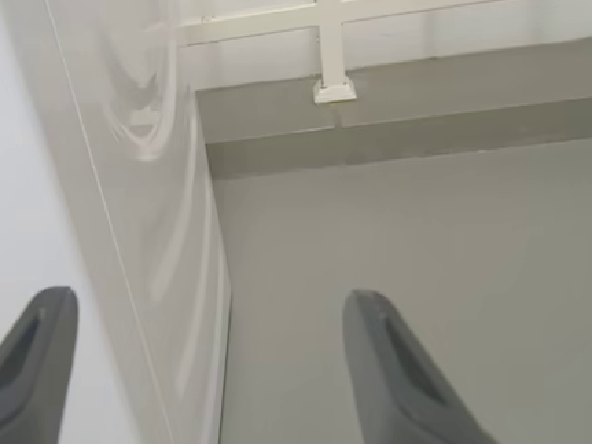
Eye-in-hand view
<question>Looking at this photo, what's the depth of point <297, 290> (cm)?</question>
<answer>I'd estimate 89.7 cm.</answer>
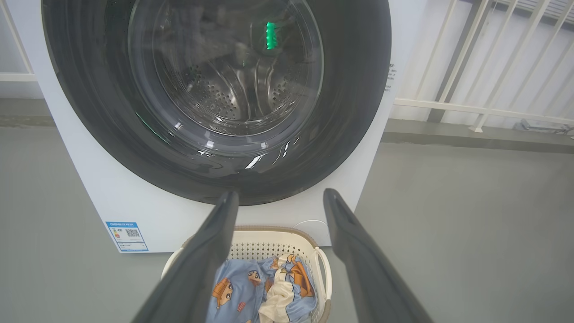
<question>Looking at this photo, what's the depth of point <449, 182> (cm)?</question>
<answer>I'd estimate 105.1 cm.</answer>
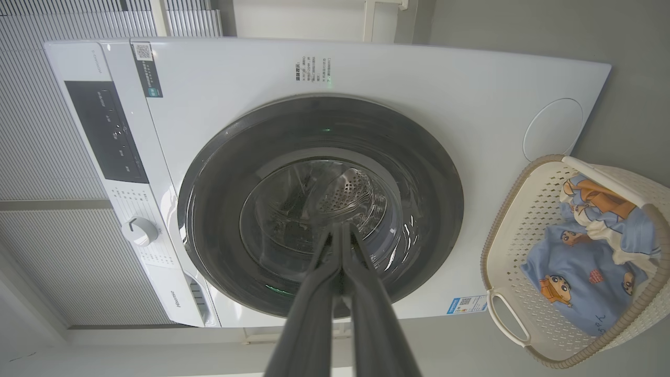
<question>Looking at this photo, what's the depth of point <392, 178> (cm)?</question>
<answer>I'd estimate 42.1 cm.</answer>
